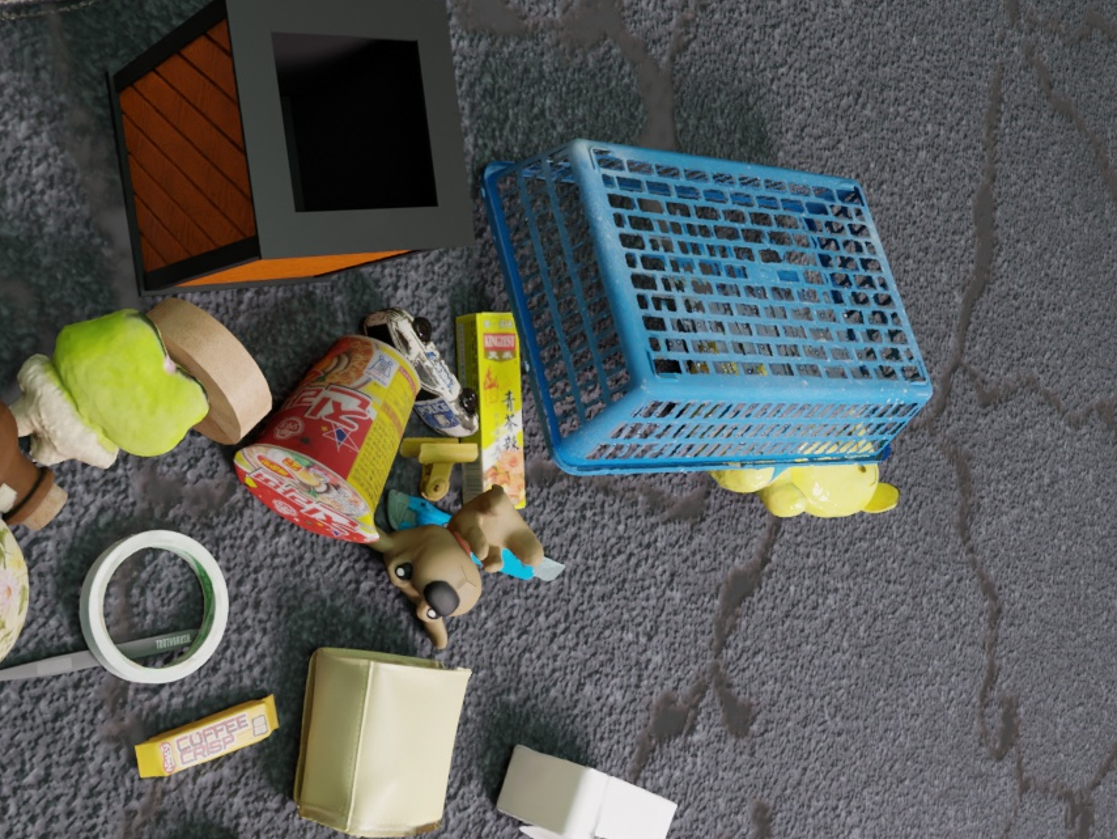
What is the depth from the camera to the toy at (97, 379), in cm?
70.0
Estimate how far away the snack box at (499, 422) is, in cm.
90.3
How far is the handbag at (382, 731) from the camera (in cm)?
82.3
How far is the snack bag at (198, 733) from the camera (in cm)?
77.8
